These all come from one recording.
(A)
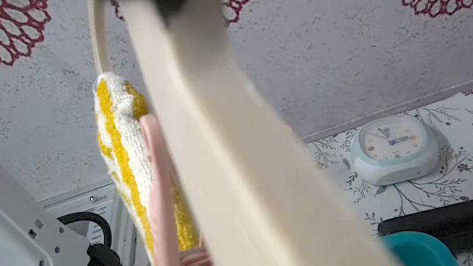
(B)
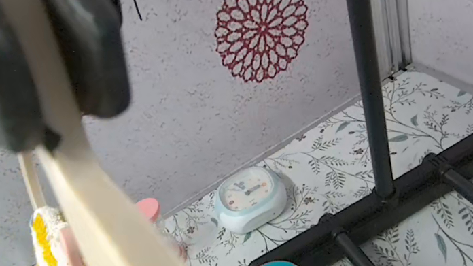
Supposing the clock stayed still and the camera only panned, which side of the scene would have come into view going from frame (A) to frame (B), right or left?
right
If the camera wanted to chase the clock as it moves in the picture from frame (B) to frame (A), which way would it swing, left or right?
right
